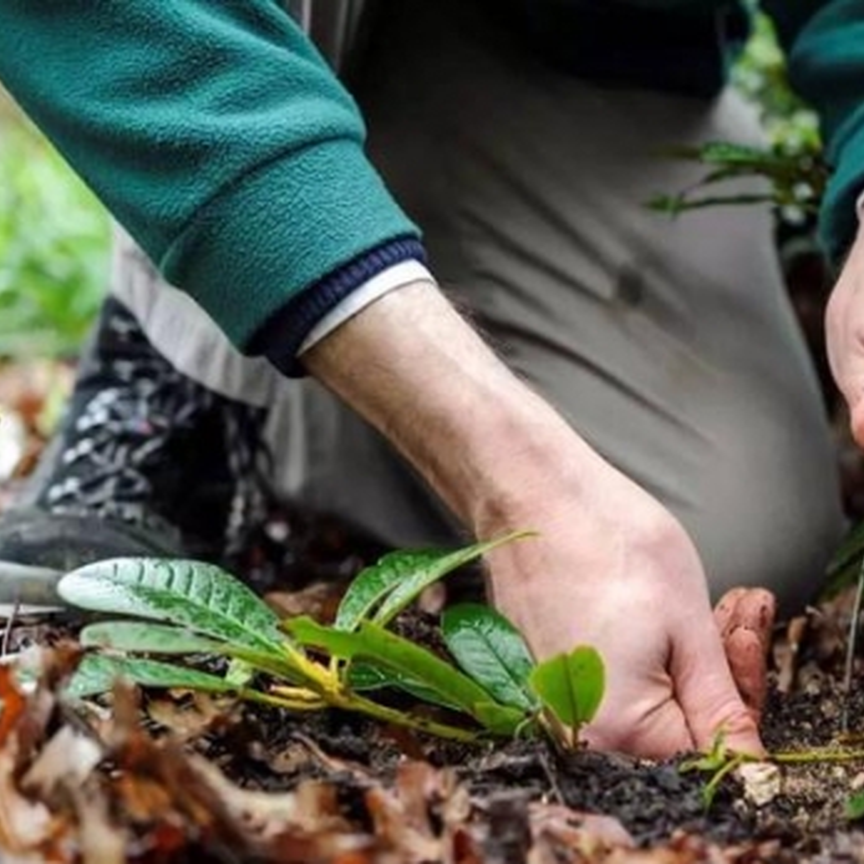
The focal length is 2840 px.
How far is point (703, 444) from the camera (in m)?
1.695
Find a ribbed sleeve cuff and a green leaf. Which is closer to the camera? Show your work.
Ribbed sleeve cuff: pixel (324, 302), depth ~ 129.7 cm
Green leaf: pixel (178, 598), depth ~ 117.9 cm
Depths: 117.9 < 129.7
Closer: green leaf
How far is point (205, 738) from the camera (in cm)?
117.5
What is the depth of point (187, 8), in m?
1.331
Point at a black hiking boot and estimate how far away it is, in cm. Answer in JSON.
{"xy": [125, 474], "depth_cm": 172.3}
